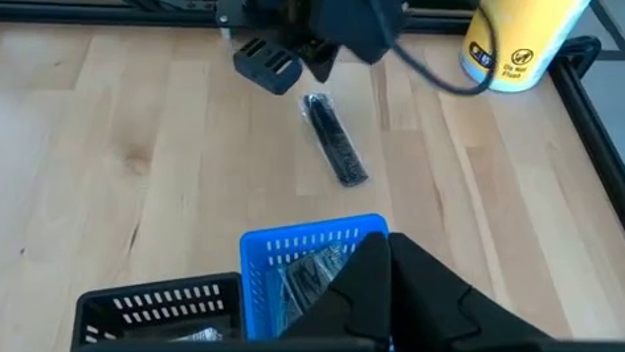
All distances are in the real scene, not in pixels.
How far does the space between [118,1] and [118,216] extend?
297 mm

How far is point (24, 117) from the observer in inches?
18.21

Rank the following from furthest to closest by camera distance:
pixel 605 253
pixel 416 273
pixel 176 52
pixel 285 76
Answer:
pixel 176 52 > pixel 605 253 > pixel 285 76 > pixel 416 273

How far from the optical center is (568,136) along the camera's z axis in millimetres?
478

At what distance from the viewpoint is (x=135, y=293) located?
31.6 cm

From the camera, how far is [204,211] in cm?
41.0

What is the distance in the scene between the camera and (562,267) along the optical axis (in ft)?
1.27

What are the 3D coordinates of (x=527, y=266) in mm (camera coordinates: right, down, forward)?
(204, 86, 388)

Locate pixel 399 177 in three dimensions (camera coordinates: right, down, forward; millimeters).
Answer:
(90, 2, 438)

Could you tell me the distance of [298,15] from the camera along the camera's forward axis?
14.24 inches

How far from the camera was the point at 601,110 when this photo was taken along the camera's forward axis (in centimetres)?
166.1

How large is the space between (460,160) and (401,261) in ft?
1.30

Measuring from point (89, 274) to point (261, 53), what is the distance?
234mm

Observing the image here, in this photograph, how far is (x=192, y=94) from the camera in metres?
0.49

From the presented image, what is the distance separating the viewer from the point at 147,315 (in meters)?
0.34

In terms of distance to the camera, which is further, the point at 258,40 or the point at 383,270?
the point at 258,40

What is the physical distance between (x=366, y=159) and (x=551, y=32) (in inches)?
9.56

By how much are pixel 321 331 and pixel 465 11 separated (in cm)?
61.1

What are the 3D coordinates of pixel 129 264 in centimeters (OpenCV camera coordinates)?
(-15.6, 7.6, 37.9)

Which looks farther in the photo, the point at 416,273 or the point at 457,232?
the point at 457,232

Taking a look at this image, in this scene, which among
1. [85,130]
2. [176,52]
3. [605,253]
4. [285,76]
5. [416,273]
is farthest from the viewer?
[176,52]

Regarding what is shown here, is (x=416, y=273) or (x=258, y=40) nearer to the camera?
(x=416, y=273)

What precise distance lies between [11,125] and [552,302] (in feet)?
1.81
